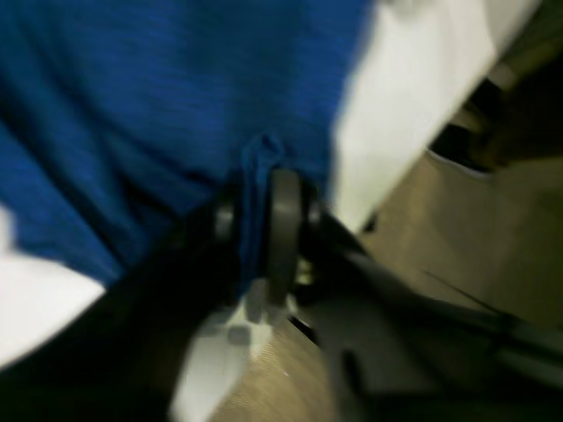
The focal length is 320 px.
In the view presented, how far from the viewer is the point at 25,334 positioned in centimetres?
12.4

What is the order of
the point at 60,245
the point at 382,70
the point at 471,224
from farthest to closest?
the point at 471,224 → the point at 382,70 → the point at 60,245

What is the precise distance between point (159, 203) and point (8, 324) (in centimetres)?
7.7

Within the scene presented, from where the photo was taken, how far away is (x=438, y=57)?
18.9 cm

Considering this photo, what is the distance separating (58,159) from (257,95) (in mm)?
89

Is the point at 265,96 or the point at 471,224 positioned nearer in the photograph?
the point at 265,96

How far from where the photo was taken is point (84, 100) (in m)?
0.133

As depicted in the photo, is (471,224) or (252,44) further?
(471,224)

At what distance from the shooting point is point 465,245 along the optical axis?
109.9 centimetres

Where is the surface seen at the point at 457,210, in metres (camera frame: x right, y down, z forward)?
(0.590, -0.001, 1.095)

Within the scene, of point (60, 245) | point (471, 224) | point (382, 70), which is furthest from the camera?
point (471, 224)

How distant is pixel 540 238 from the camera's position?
3.955ft

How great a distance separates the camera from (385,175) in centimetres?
17.4

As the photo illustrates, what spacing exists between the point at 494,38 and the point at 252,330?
0.224 meters

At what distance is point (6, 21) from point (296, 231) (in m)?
0.143

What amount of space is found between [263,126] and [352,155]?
51mm

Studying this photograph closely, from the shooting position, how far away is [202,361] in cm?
14.3

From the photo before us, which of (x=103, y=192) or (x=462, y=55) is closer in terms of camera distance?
(x=103, y=192)

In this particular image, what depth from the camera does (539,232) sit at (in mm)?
1207

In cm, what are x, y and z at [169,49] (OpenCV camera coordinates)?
(-5.1, -7.3, 14.2)

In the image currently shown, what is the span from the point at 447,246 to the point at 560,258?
53.0 centimetres

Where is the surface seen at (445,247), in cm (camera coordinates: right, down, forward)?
(53.9, 12.1, 107.3)

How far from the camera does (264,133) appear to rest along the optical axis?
0.150 metres
